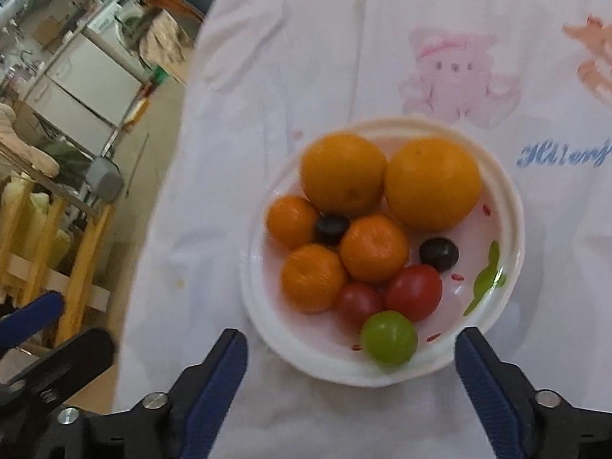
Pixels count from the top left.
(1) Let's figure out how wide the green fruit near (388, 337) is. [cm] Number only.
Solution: 3.2
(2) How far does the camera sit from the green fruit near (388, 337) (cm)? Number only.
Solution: 17.1
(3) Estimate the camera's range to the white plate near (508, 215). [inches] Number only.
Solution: 7.5
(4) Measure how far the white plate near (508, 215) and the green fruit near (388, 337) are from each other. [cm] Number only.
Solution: 10.5
